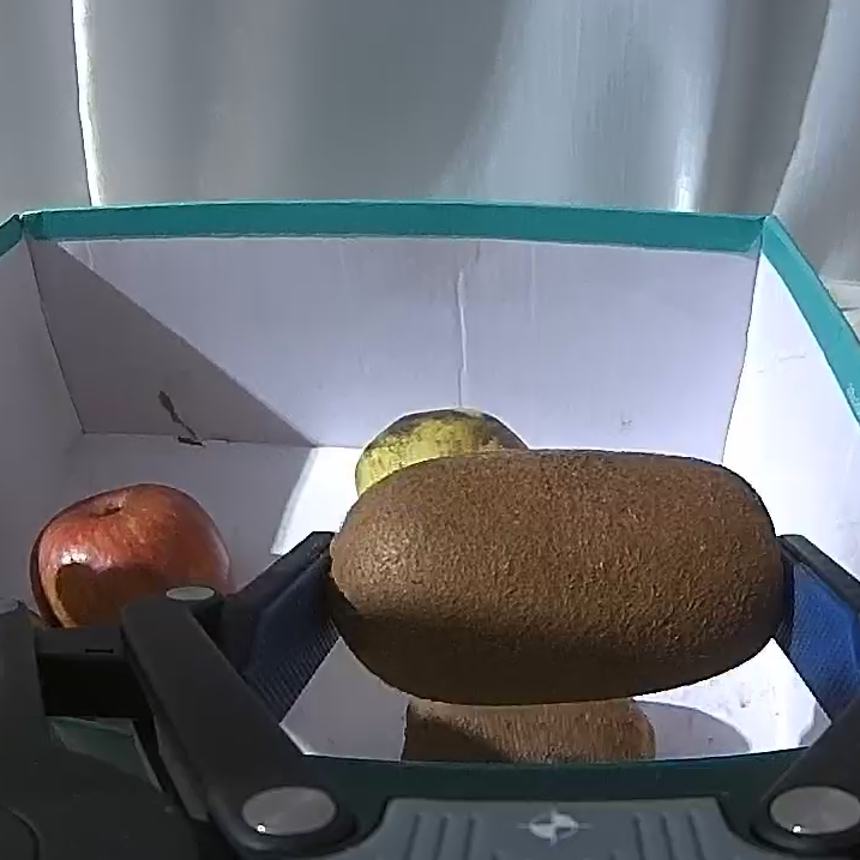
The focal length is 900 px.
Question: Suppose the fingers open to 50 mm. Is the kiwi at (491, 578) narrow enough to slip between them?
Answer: yes

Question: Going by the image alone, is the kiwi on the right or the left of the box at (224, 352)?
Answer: right

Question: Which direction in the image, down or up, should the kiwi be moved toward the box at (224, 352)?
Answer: up

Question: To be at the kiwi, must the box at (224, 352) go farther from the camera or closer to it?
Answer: closer

